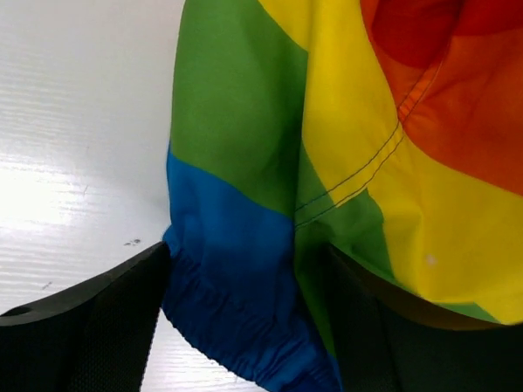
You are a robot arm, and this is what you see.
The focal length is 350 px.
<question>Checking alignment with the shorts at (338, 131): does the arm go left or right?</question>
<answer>Right</answer>
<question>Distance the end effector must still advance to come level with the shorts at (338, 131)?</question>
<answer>4.3 centimetres</answer>
